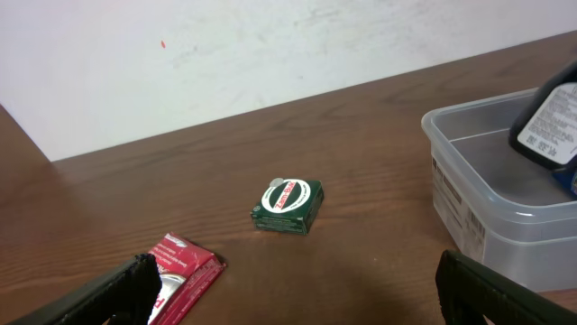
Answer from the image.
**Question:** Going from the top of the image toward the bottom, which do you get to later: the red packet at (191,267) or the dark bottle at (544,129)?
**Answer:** The red packet.

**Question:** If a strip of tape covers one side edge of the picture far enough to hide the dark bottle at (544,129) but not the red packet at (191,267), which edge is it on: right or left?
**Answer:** Right.

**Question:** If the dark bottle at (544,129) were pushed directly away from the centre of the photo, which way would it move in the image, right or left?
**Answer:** Right.

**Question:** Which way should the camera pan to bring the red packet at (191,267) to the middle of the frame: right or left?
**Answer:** Left.

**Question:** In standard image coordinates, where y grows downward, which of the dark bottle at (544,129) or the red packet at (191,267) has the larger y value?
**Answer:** The red packet.

